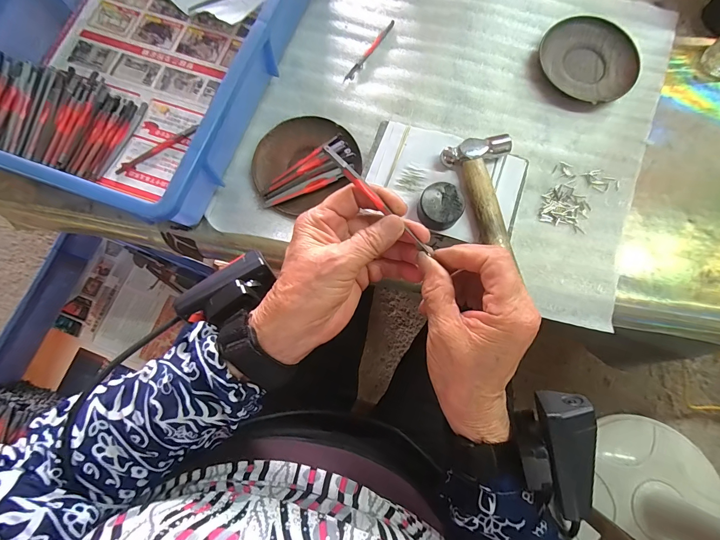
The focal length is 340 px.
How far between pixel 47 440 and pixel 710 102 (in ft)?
2.38

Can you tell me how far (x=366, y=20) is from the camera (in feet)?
1.37

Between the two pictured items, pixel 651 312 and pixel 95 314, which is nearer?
pixel 651 312

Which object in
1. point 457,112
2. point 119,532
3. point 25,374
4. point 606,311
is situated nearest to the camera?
point 119,532

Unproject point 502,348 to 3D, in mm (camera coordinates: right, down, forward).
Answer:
(83, 46, 195)

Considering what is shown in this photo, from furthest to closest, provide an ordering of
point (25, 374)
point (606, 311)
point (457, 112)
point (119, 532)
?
point (25, 374) > point (457, 112) > point (606, 311) > point (119, 532)

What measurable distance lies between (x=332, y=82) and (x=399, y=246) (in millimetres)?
261

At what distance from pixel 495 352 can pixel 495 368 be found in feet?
0.03

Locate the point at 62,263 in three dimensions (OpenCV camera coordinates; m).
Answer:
(-0.517, -0.012, 0.583)

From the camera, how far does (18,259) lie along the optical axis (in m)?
0.93

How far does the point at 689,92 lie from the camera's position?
40.7cm

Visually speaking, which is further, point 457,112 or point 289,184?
point 457,112

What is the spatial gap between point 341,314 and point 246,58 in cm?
25.9

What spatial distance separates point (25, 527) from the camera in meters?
0.18

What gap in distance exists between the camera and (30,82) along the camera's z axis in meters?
0.36

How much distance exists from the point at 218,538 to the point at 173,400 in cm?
8.4

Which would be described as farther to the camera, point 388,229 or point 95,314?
point 95,314

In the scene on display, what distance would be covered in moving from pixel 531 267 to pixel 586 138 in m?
0.17

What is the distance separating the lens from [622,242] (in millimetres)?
363

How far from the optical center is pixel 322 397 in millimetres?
424

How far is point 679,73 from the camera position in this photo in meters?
0.41

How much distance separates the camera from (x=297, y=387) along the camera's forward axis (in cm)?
41.6

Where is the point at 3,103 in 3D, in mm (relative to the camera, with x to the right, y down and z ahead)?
(-374, -174, 352)
